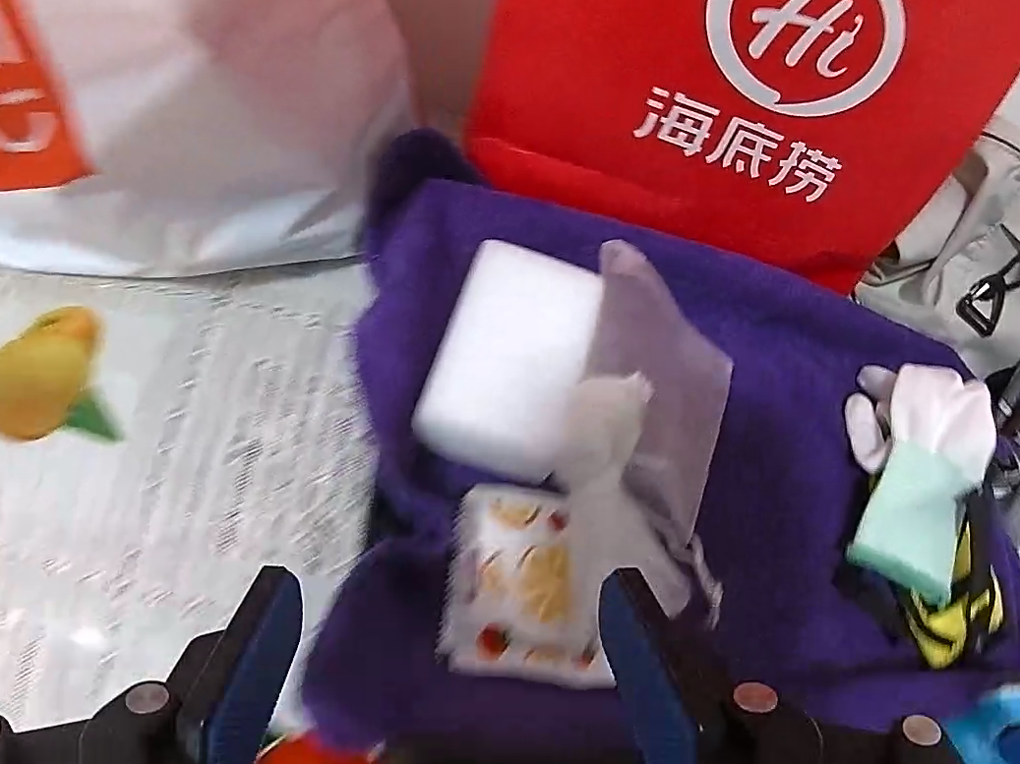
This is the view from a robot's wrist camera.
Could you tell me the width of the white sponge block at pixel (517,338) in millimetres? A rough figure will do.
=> 48 millimeters.
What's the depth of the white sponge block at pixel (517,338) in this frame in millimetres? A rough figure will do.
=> 208 millimeters.
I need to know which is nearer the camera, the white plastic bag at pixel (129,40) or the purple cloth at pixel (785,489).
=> The white plastic bag.
